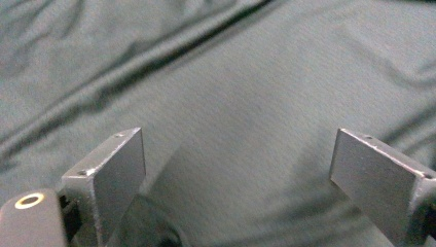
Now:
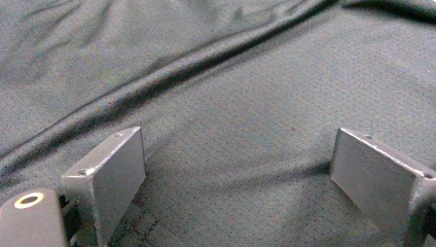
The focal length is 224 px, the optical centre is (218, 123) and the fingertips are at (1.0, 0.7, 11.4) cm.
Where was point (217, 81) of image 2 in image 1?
[193, 68]
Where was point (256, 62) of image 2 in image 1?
[227, 46]
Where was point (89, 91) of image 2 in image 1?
[72, 79]
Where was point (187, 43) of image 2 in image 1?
[161, 30]
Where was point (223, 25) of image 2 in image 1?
[194, 8]
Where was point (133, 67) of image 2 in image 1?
[112, 55]
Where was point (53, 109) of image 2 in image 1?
[40, 98]
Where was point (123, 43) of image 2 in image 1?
[101, 33]
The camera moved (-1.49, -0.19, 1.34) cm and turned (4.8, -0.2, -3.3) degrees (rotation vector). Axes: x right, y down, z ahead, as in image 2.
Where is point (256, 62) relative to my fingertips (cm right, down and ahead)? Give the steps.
Match in image 1: (227, 46)
Lens distortion: small
Without the rotation = (227, 46) rotated by (-4.8, 0.2, 3.3) degrees = (231, 67)
Shift in x = 231 - 256 = -25 px
Pixels from centre = 231 - 218 = 13 px
Depth = (focal length * move right - pixels from centre * move ahead) / shift = (224 * (-1.49) - 13 * 1.34) / (-25) = (-333.76 - 17.42) / (-25) = -351.18 / (-25) = 14.0 cm
Right of the camera = (x - centre x) * depth / focal length = (256 - 218) * 14.0 / 224 = 2.4 cm
Down from the camera = (y - centre y) * depth / focal length = (62 - 123) * 14.0 / 224 = -3.8 cm
Offset = (right, down, depth) - fingertips = (2.4, -3.8, 14.0) - (1.0, 0.7, 11.4) = (1.4, -4.5, 2.6) cm
Between the fingers? no
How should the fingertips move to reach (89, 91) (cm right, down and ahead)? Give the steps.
Match in image 1: (72, 79)
Lens distortion: small
Without the rotation = (72, 79) rotated by (-4.8, 0.2, 3.3) degrees = (77, 90)
Shift in x = 77 - 89 = -12 px
Pixels from centre = 77 - 218 = -141 px
Depth = (focal length * move right - pixels from centre * move ahead) / shift = (224 * (-1.49) - (-141) * 1.34) / (-12) = (-333.76 - (-188.94)) / (-12) = -144.82 / (-12) = 12.1 cm
Right of the camera = (x - centre x) * depth / focal length = (89 - 218) * 12.1 / 224 = -7.0 cm
Down from the camera = (y - centre y) * depth / focal length = (91 - 123) * 12.1 / 224 = -1.7 cm
Offset = (right, down, depth) - fingertips = (-7.0, -1.7, 12.1) - (1.0, 0.7, 11.4) = (-8.0, -2.4, 0.7) cm
Between the fingers? no
